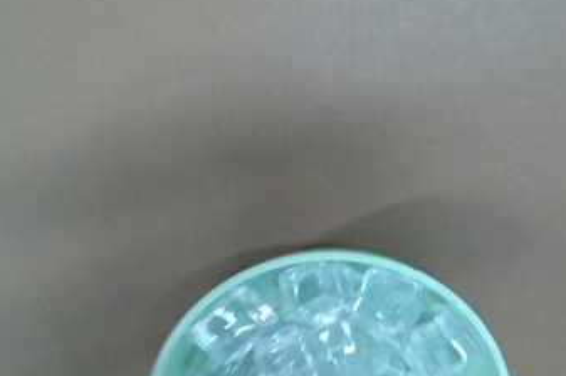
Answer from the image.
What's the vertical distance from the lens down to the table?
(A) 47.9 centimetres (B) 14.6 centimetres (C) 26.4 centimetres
C
